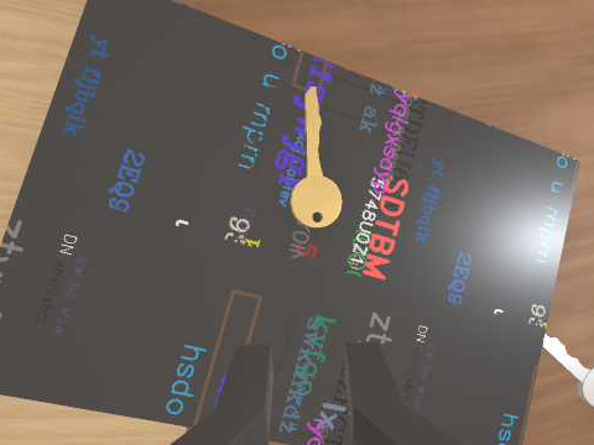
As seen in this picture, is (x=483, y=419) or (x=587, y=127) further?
(x=587, y=127)

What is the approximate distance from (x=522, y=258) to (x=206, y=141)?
137 mm

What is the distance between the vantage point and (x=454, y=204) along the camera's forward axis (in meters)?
0.174

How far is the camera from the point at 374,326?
16.4 centimetres

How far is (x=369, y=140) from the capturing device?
167 millimetres

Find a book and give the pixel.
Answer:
(224, 260)

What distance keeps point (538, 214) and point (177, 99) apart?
15.3 cm

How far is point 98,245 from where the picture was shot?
0.145m

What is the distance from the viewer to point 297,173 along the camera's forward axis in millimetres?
161

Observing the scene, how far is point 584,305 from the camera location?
20.9 centimetres

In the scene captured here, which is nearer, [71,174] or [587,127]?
[71,174]

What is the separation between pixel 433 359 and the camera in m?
0.169

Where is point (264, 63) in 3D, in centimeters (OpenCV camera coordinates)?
(-1.2, -5.8, 16.0)

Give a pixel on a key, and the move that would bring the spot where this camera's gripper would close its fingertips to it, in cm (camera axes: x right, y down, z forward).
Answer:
[314,184], offset (0.4, -4.3, 6.7)

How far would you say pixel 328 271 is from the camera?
0.530 ft

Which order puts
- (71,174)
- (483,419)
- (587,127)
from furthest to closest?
(587,127), (483,419), (71,174)

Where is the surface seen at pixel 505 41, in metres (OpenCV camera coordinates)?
(0.100, -0.087, 0.205)

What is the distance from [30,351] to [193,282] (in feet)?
0.175
